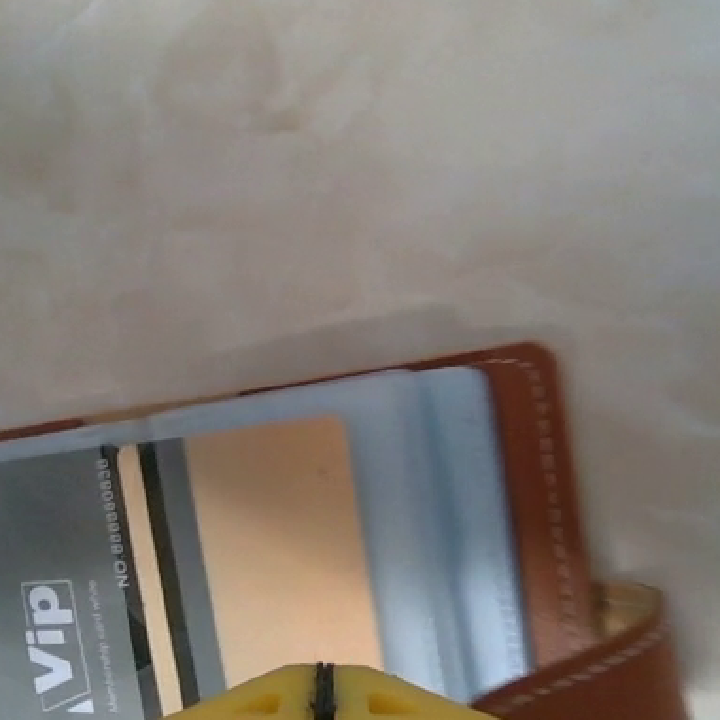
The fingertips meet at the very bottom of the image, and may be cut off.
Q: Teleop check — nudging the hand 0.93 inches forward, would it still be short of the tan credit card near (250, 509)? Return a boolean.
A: True
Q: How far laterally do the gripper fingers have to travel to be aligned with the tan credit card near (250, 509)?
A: Left 0.5 inches.
